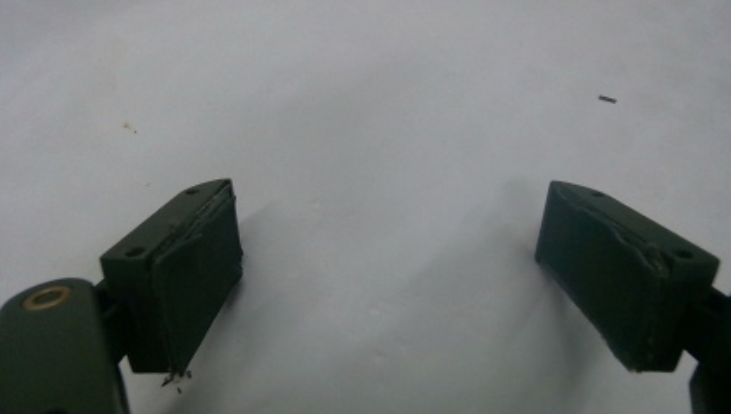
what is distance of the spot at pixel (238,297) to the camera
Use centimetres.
9.8
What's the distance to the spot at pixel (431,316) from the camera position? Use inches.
3.8
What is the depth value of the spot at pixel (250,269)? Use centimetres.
10.1
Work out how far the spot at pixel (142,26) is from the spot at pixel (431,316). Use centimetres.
14.2
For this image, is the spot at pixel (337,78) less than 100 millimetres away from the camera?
No.
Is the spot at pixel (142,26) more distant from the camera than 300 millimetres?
No.
